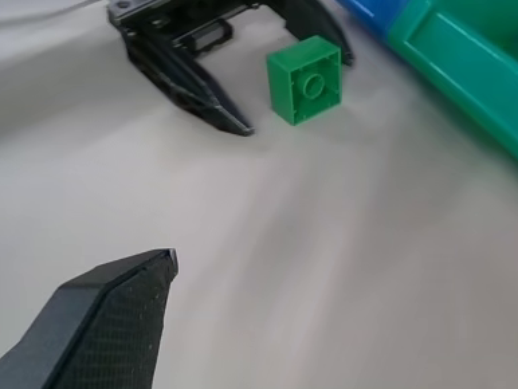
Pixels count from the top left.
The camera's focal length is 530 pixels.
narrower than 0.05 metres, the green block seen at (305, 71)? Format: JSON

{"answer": true}

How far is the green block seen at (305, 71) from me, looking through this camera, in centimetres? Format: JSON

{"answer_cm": 25.6}

